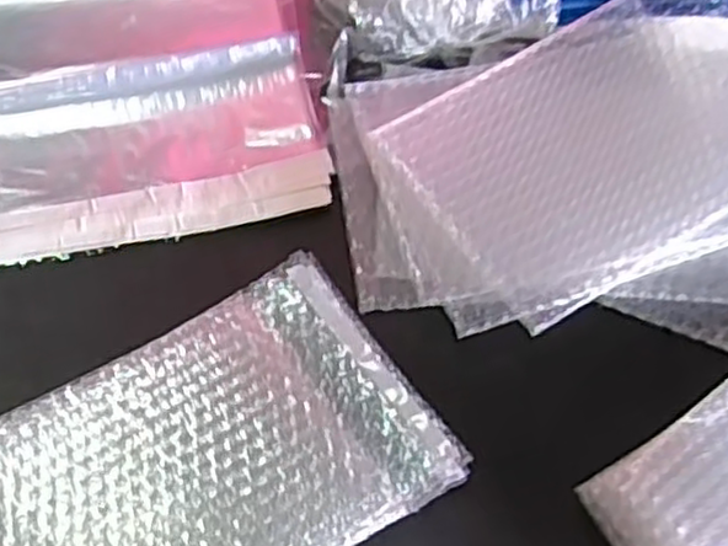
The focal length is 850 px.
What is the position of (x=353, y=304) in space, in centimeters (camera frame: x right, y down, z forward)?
(-0.9, 2.3, 61.4)

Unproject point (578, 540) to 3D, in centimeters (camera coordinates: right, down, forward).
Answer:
(13.9, 17.7, 57.6)

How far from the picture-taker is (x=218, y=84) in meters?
0.701

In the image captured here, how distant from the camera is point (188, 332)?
571 millimetres

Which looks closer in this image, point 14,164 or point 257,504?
point 257,504

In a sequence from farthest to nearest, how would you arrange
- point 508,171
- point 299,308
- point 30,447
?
point 508,171 → point 299,308 → point 30,447

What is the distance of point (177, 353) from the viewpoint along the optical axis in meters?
0.563

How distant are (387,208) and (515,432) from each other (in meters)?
0.180

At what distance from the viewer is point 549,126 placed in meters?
0.681

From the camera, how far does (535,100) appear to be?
691 millimetres

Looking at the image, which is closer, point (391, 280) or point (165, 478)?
point (165, 478)

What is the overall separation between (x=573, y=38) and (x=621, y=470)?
34.7 cm

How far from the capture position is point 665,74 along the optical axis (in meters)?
0.718

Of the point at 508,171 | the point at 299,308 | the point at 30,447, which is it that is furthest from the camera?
the point at 508,171

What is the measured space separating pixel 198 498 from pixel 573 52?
0.445m

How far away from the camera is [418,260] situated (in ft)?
2.027

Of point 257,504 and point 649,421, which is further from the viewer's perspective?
point 649,421

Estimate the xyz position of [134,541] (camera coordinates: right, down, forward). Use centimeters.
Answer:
(-13.8, 16.3, 49.1)

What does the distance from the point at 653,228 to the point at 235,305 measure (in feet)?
0.964

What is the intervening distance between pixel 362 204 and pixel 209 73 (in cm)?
16.6

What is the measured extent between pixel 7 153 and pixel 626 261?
1.506ft

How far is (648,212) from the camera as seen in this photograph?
655mm

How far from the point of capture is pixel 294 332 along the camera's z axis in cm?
58.8
